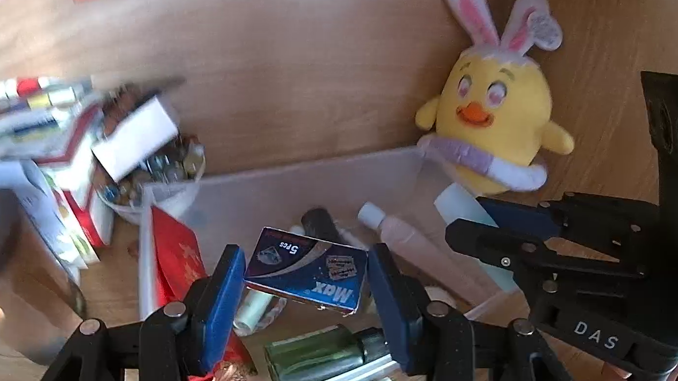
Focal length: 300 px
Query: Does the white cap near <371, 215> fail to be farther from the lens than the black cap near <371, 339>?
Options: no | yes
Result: no
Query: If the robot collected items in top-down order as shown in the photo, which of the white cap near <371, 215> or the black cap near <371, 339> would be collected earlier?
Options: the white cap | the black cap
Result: the white cap
